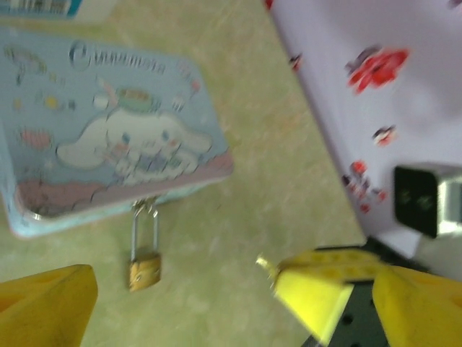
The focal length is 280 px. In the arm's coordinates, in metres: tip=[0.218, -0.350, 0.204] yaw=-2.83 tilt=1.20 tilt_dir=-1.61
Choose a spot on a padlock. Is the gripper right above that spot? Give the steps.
Padlock: at (144, 269)
Going straight down, the gripper lands at: (72, 305)
Error right in the picture ≈ 0.044 m
Error up in the picture ≈ 0.031 m
Picture right, in the arm's axes = (cos(yaw), sin(yaw)) = (cos(-2.83), sin(-2.83)) = (-0.952, -0.307)
Picture up, in the arm's axes = (-sin(yaw), cos(yaw)) = (0.307, -0.952)
Move = error right × picture right + error up × picture up = 0.044 × (-0.952, -0.307) + 0.031 × (0.307, -0.952) = (-0.032, -0.043) m
Goal = tip + move = (0.218, -0.350) + (-0.032, -0.043) = (0.186, -0.393) m
Length of the move = √((-0.032)² + (-0.043)²) = 0.054 m
Lined up (within 0.02 m)? 0.054 ≥ 0.02, so no
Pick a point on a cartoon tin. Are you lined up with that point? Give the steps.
Cartoon tin: at (108, 137)
Going straight down, the gripper lands at: (72, 305)
Error right in the picture ≈ -0.027 m (measured parallel to the ground, though from here the point appears right of the landing spot)
Error up in the picture ≈ 0.101 m
Picture right, in the arm's axes = (cos(yaw), sin(yaw)) = (cos(-2.83), sin(-2.83)) = (-0.952, -0.307)
Picture up, in the arm's axes = (-sin(yaw), cos(yaw)) = (0.307, -0.952)
Move = error right × picture right + error up × picture up = -0.027 × (-0.952, -0.307) + 0.101 × (0.307, -0.952) = (0.057, -0.088) m
Goal = tip + move = (0.218, -0.350) + (0.057, -0.088) = (0.275, -0.438) m
Length of the move = √(0.057² + (-0.088)²) = 0.105 m
Lined up (within 0.02 m)? 0.105 ≥ 0.02, so no
